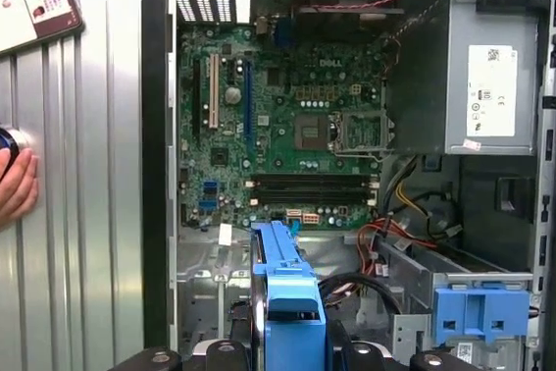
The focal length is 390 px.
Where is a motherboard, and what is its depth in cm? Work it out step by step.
Pixel: (284, 124)
Opposite edges: (283, 35), (283, 219)
Span in the image = 219 - 35 = 184 px
Actual span ~ 21.8 cm
Distance from the camera = focal length * actual span / span in the image = 390 * 21.8 / 184 = 46.2 cm
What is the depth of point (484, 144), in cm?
33.6
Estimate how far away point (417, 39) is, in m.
0.390
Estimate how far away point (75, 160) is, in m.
0.484
